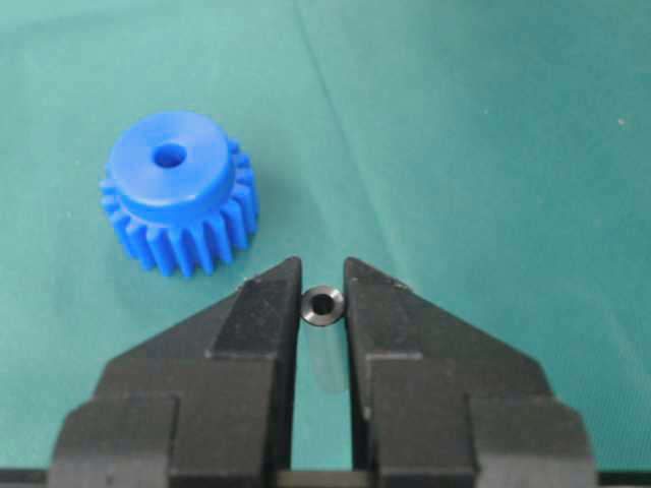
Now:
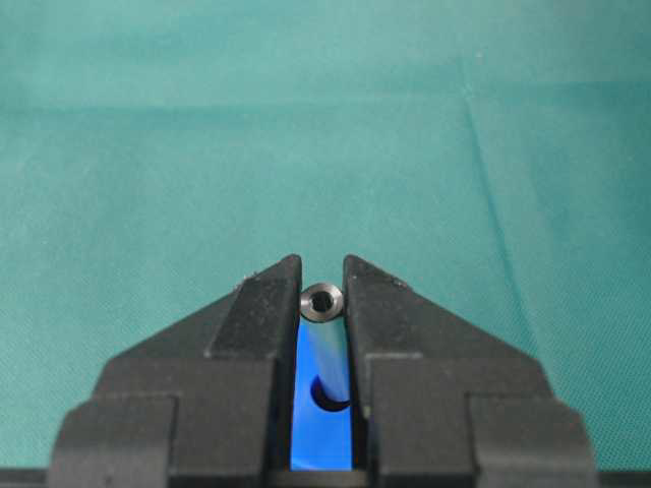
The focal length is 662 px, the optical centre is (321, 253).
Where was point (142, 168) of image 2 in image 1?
[26, 64]
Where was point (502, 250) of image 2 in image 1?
[321, 79]
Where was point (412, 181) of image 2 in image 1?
[247, 43]
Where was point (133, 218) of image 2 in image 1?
[22, 99]
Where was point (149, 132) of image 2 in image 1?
[29, 39]
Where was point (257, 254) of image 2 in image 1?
[125, 110]
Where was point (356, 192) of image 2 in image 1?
[202, 57]
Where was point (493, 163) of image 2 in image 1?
[312, 22]
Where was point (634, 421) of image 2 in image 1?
[425, 175]
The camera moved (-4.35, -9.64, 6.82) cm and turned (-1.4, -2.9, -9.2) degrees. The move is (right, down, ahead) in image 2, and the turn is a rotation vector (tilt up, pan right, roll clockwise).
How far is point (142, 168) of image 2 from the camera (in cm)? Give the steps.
In image 1: (26, 64)
Lens distortion: small
Without the rotation = (26, 64) rotated by (1.4, 2.9, 9.2) degrees = (98, 9)
Parallax in y = 9 - 168 = -159 px
Pixels from centre = 9 - 253 = -244 px
Depth = (focal length * move down - pixels from centre * move ahead) / parallax = (662 * (-9.64) - (-244) * 6.82) / (-159) = (-6381.68 - (-1664.08)) / (-159) = -4717.6 / (-159) = 29.7 cm
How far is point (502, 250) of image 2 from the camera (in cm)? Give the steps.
In image 1: (321, 79)
Lens distortion: small
Without the rotation = (321, 79) rotated by (1.4, 2.9, 9.2) degrees = (384, 66)
Parallax in y = 66 - 250 = -184 px
Pixels from centre = 66 - 253 = -187 px
Depth = (focal length * move down - pixels from centre * move ahead) / parallax = (662 * (-9.64) - (-187) * 6.82) / (-184) = (-6381.68 - (-1275.34)) / (-184) = -5106.34 / (-184) = 27.8 cm
